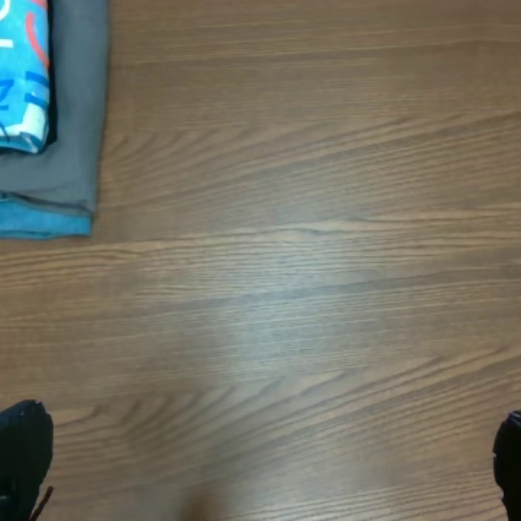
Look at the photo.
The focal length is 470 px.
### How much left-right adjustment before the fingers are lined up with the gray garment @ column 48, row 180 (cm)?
left: 21.7cm

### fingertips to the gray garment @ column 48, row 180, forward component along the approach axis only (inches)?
14.3in

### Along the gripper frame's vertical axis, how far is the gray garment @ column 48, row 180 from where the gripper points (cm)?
down: 5.4cm

